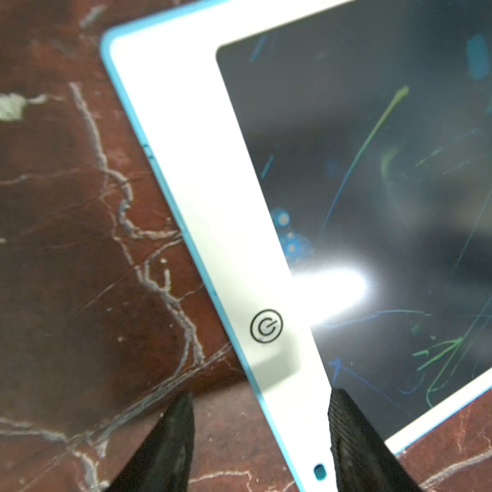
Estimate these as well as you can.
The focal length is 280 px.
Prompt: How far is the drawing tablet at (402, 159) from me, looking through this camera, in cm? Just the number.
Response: 10.5

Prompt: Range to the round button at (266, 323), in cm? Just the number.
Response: 10.5

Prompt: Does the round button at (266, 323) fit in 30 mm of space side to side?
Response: Yes.

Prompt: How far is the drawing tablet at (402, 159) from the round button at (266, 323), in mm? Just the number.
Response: 78

